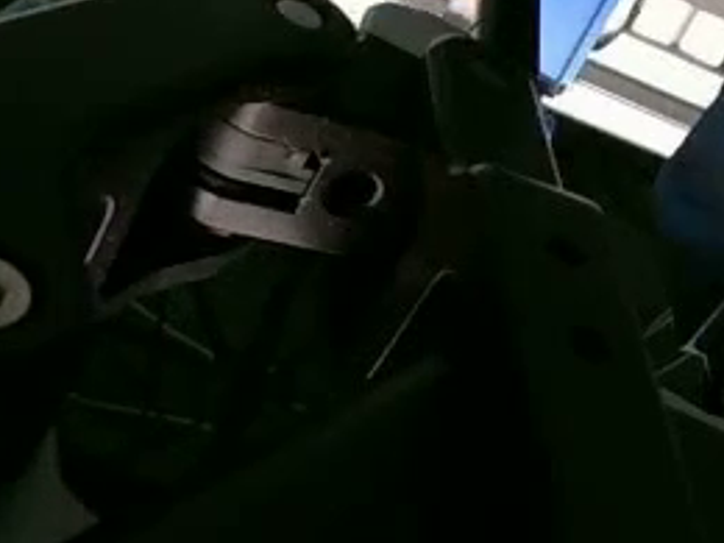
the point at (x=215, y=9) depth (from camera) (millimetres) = 104
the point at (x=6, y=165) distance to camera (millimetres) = 80
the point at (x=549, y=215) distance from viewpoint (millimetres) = 93
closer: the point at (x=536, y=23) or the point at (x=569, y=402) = point at (x=569, y=402)
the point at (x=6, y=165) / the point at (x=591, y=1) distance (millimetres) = 109
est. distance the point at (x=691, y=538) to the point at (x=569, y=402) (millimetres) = 12
